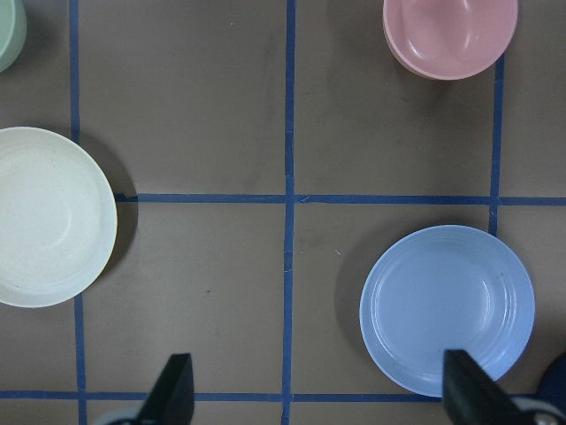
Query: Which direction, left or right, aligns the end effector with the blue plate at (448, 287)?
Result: The blue plate at (448, 287)? right.
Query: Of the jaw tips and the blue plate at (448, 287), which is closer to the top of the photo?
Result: The blue plate at (448, 287) is closer to the top edge than the jaw tips.
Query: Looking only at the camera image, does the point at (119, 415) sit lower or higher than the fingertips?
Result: The point at (119, 415) is lower in the camera image.
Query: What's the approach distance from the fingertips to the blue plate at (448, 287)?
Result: 0.318m along the approach axis.
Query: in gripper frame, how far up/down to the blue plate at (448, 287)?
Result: You'd move 0.066m down.
